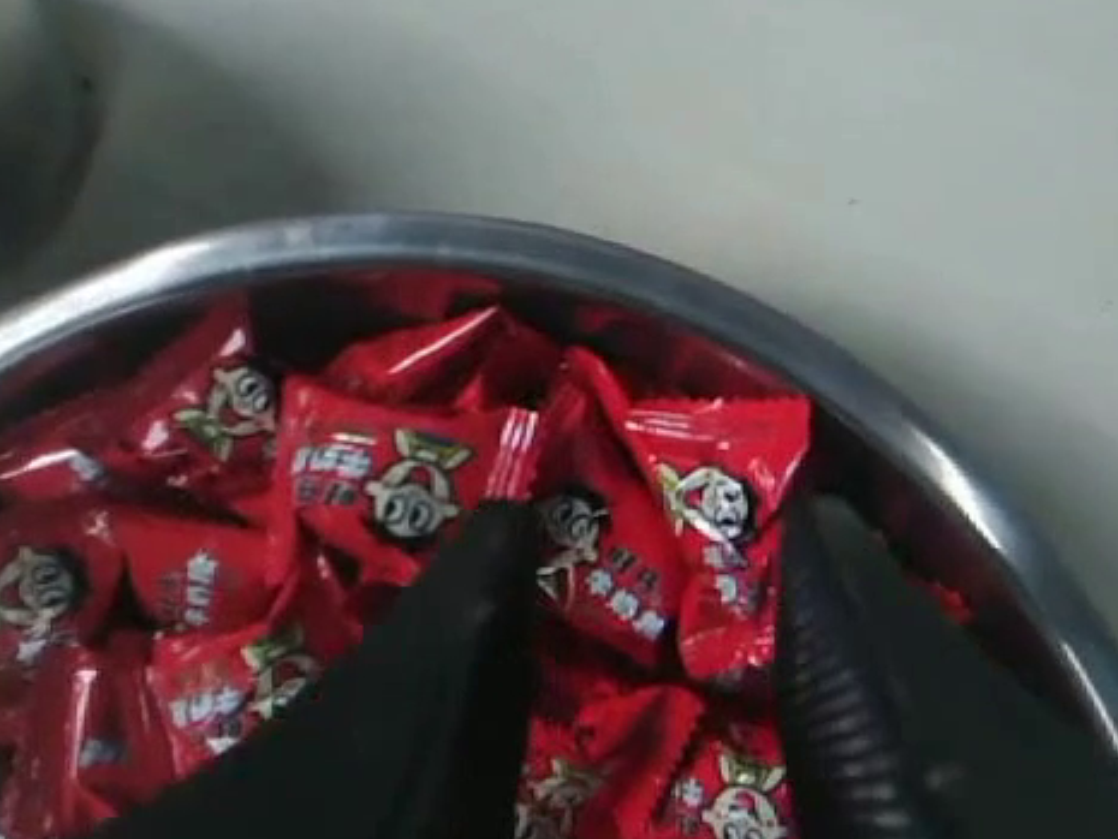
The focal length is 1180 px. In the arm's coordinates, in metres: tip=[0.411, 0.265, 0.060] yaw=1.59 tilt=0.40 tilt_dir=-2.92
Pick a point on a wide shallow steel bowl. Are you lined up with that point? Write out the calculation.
Wide shallow steel bowl: at (647, 311)
Where the gripper would land: (685, 498)
Error right in the picture ≈ -0.005 m
Error up in the picture ≈ 0.027 m
Picture right, in the arm's axes = (cos(yaw), sin(yaw)) = (cos(1.59), sin(1.59)) = (-0.019, 1.000)
Picture up, in the arm's axes = (-sin(yaw), cos(yaw)) = (-1.000, -0.019)
Move = error right * picture right + error up * picture up = -0.005 * (-0.019, 1.000) + 0.027 * (-1.000, -0.019) = (-0.027, -0.006) m
Target = tip + move = (0.411, 0.265) + (-0.027, -0.006) = (0.384, 0.259) m
Distance to move = sqrt((-0.027)^2 + (-0.006)^2) = 0.028 m
Lined up (within 0.02 m)? 0.028 >= 0.02, so no
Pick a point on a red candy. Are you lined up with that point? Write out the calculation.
Red candy: at (378, 479)
Where the gripper would land: (685, 498)
Error right in the picture ≈ -0.043 m
Error up in the picture ≈ 0.003 m
Picture right, in the arm's axes = (cos(yaw), sin(yaw)) = (cos(1.59), sin(1.59)) = (-0.019, 1.000)
Picture up, in the arm's axes = (-sin(yaw), cos(yaw)) = (-1.000, -0.019)
Move = error right * picture right + error up * picture up = -0.043 * (-0.019, 1.000) + 0.003 * (-1.000, -0.019) = (-0.002, -0.043) m
Target = tip + move = (0.411, 0.265) + (-0.002, -0.043) = (0.409, 0.222) m
Distance to move = sqrt((-0.002)^2 + (-0.043)^2) = 0.043 m
Lined up (within 0.02 m)? 0.043 >= 0.02, so no
